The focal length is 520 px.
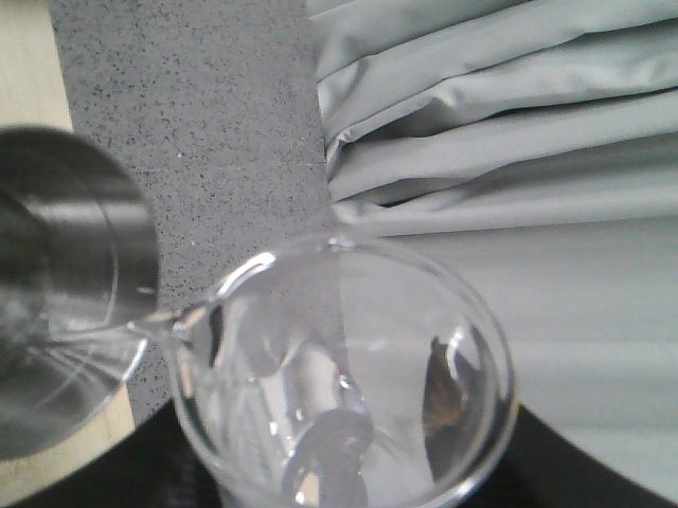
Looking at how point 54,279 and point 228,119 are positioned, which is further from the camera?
point 228,119

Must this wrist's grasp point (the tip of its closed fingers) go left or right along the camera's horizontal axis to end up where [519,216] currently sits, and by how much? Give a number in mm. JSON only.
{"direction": "right", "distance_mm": 161}

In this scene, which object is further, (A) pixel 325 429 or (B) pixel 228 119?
(B) pixel 228 119

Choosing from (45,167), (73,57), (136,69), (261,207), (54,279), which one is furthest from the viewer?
(261,207)

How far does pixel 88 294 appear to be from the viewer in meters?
0.15

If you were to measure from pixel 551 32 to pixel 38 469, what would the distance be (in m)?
0.46

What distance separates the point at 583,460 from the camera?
0.07 metres

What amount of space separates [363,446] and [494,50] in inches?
17.23

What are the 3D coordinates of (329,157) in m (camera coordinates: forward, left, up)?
(0.552, 0.014, 0.091)

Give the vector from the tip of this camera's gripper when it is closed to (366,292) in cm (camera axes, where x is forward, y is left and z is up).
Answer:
(0.4, -0.5, 2.0)

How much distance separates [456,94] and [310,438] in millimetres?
428

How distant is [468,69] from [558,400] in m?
0.33

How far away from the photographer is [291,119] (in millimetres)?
489

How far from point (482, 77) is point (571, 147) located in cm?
9.8

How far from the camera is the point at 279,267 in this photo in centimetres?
11.3

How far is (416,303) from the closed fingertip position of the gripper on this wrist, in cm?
2.5

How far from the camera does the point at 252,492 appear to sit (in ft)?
0.28

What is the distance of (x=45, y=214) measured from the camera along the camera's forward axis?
19.0cm

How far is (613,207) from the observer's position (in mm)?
448

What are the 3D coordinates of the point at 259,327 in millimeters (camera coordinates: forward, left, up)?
(95, 15, -15)

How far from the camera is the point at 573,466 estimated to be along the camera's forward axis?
71 millimetres

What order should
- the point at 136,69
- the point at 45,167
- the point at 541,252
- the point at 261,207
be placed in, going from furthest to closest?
the point at 541,252 → the point at 261,207 → the point at 136,69 → the point at 45,167

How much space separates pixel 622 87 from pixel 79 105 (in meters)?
0.40

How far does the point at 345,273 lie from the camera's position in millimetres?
123

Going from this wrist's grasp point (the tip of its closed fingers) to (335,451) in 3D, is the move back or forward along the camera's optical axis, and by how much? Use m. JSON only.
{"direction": "back", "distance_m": 0.029}

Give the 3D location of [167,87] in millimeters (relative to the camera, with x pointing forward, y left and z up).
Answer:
(338, 113, 101)
